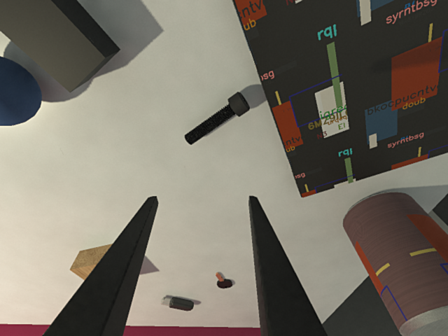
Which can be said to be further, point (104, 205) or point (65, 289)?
point (65, 289)

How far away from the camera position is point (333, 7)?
4.99 inches

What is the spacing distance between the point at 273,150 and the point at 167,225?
14.7 centimetres

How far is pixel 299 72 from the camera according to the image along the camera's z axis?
0.148 meters

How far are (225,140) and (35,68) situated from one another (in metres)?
0.142

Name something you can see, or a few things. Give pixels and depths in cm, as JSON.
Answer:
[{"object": "key", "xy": [223, 282], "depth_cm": 33.2}, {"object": "book", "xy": [352, 83], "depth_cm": 15.3}, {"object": "bolt", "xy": [219, 117], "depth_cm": 16.5}, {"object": "plug", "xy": [178, 303], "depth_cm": 36.0}, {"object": "can", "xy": [403, 260], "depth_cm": 17.9}]

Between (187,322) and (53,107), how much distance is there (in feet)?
1.443

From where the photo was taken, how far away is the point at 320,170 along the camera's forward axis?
0.198 m

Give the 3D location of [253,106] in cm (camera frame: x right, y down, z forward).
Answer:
(2.3, -4.7, 17.3)

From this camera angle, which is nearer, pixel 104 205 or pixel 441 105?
pixel 441 105

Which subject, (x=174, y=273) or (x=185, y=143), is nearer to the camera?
(x=185, y=143)

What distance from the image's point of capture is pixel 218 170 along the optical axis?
210 millimetres

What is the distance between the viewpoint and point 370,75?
0.149 m

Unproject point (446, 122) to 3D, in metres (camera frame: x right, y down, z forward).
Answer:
(0.169, -0.035, 0.172)

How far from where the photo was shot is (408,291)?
0.552ft

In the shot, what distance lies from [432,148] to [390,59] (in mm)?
95

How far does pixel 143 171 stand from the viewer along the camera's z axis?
0.209m

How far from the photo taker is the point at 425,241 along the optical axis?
0.180 m
